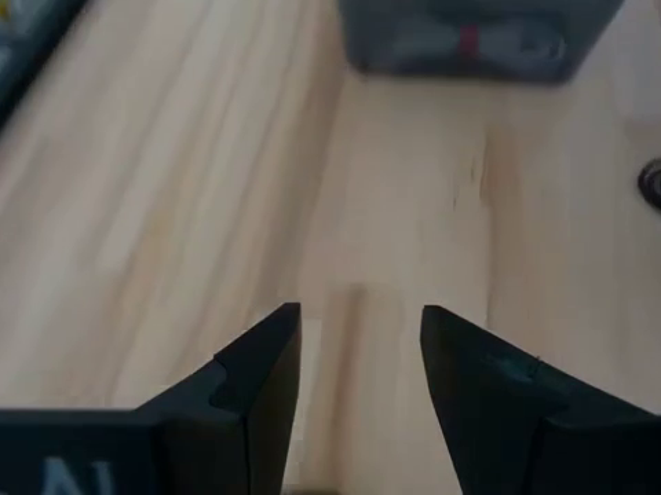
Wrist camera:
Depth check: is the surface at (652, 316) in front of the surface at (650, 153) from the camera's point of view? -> Yes
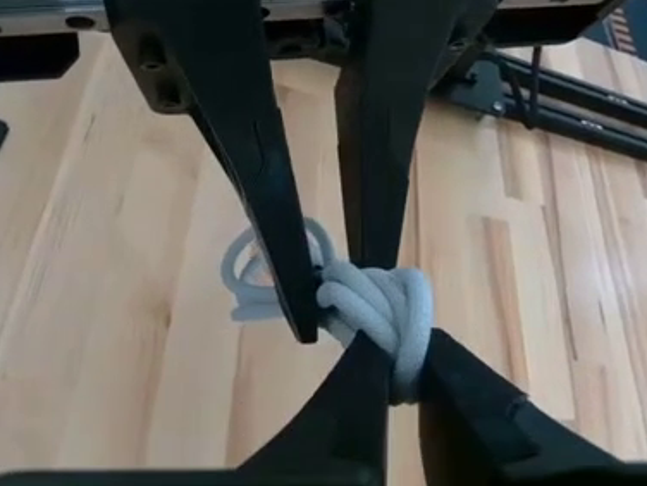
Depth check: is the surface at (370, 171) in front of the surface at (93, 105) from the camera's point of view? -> Yes
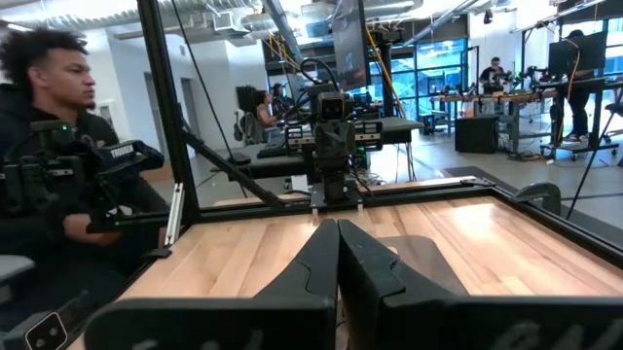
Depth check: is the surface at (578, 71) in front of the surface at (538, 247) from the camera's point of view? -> No
